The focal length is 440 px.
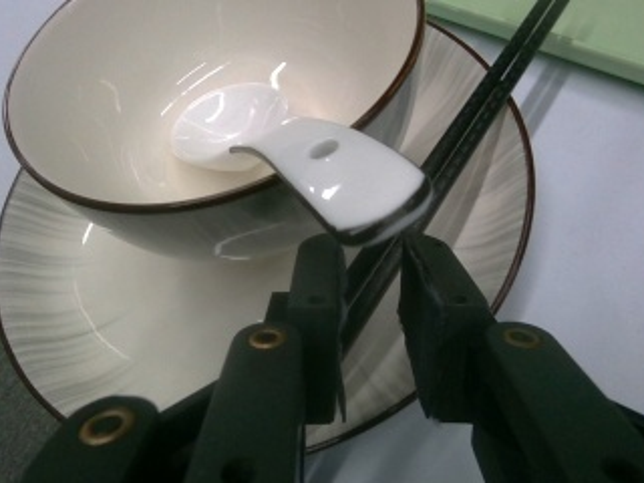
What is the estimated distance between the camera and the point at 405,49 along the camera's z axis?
0.385 ft

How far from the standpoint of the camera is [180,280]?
0.16m

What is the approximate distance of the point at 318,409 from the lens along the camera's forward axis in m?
0.07

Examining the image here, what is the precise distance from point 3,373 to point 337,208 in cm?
103.2

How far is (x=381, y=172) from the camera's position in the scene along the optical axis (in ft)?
0.23

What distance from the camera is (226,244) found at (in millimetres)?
108

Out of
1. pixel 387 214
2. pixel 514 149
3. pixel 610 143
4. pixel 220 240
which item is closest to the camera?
pixel 387 214

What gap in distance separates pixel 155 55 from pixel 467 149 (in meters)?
0.11

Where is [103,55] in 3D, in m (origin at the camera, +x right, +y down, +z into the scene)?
(-0.074, -0.063, 0.147)

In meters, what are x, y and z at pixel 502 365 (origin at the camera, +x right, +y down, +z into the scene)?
(0.027, 0.018, 0.064)

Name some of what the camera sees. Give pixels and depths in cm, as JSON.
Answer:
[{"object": "black chopsticks", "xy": [465, 131], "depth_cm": 14.2}, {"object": "saucer", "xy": [105, 310], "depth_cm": 15.8}]

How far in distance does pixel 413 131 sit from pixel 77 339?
0.471 ft

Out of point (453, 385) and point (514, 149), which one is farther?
point (514, 149)

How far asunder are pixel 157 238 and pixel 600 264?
0.14 m

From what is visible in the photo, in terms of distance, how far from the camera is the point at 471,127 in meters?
0.14

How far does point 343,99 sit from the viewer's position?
150 millimetres

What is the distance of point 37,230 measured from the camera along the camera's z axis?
0.541 ft

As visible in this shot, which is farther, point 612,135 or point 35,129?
point 612,135
